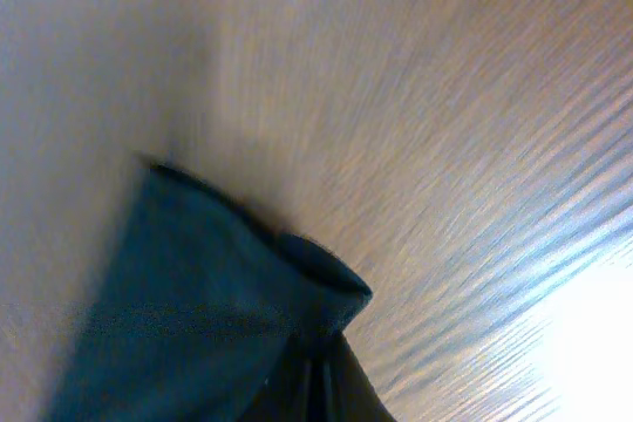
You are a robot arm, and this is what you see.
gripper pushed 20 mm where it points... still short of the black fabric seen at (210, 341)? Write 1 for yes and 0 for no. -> 1
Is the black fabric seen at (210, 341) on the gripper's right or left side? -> left
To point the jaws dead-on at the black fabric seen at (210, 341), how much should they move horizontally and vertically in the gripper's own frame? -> left 43 mm, down 43 mm
